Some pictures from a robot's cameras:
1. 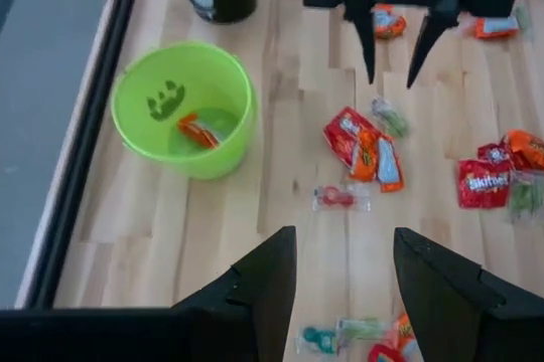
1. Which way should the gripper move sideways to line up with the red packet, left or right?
Right
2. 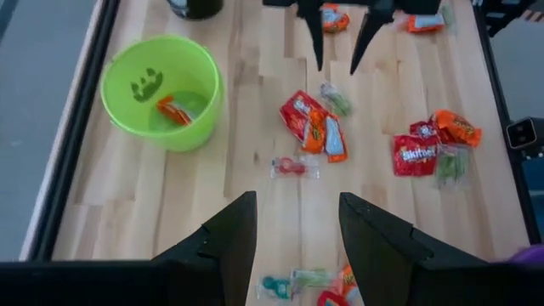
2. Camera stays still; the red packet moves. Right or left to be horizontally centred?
Left
